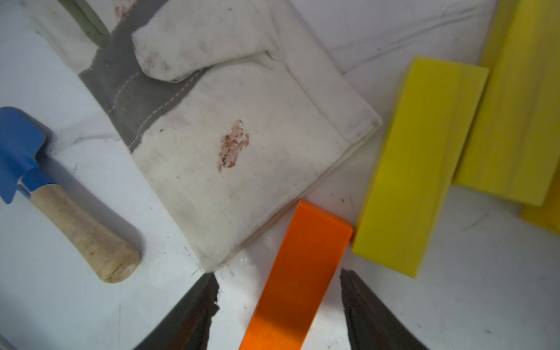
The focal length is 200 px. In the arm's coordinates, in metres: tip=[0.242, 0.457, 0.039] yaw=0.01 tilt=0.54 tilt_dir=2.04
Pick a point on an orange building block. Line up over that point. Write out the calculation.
Orange building block: at (299, 272)
Where the gripper would land: (282, 274)
Error right in the image ≈ 0.009 m
Error up in the image ≈ 0.002 m
Image right, in the arm's axes = (cos(yaw), sin(yaw)) = (cos(0.01), sin(0.01)) = (1.000, 0.010)
Image up, in the arm's axes = (-sin(yaw), cos(yaw)) = (-0.010, 1.000)
Move = error right * image right + error up * image up = 0.009 * (1.000, 0.010) + 0.002 * (-0.010, 1.000) = (0.009, 0.002) m
Target = tip + move = (0.242, 0.457) + (0.009, 0.002) = (0.251, 0.459) m
Distance to move = sqrt(0.009^2 + 0.002^2) = 0.009 m
Lined up to begin with (within 0.02 m)? 0.009 < 0.02, so yes
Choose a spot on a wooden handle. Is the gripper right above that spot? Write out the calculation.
Wooden handle: at (82, 233)
Where the gripper would land: (282, 274)
Error right in the image ≈ -0.141 m
Error up in the image ≈ 0.011 m
Image right, in the arm's axes = (cos(yaw), sin(yaw)) = (cos(0.01), sin(0.01)) = (1.000, 0.010)
Image up, in the arm's axes = (-sin(yaw), cos(yaw)) = (-0.010, 1.000)
Move = error right * image right + error up * image up = -0.141 * (1.000, 0.010) + 0.011 * (-0.010, 1.000) = (-0.141, 0.010) m
Target = tip + move = (0.242, 0.457) + (-0.141, 0.010) = (0.101, 0.467) m
Distance to move = sqrt((-0.141)^2 + 0.010^2) = 0.141 m
Lined up (within 0.02 m)? 0.141 >= 0.02, so no
